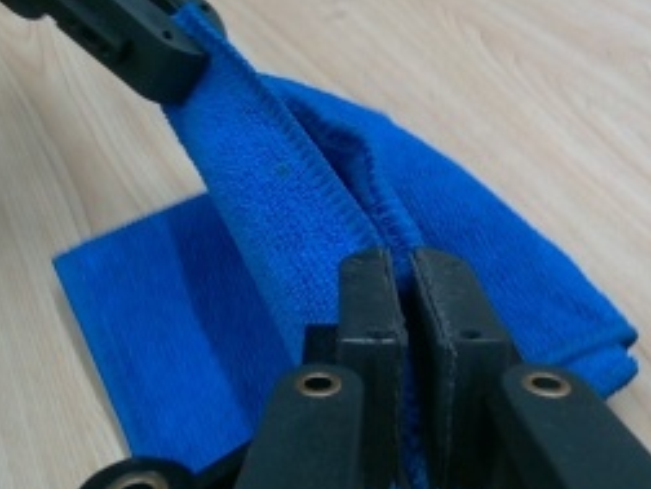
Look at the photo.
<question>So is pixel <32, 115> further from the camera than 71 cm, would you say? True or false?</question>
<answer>False.</answer>
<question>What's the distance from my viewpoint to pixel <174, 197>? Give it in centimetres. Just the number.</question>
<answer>24.7</answer>
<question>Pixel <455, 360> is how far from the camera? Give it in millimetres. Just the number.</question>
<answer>71</answer>
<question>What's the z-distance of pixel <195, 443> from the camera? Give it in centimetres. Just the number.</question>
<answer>16.6</answer>
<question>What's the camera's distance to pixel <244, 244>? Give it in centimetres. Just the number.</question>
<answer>12.4</answer>
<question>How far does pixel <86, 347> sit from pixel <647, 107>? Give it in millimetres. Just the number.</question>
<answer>287</answer>
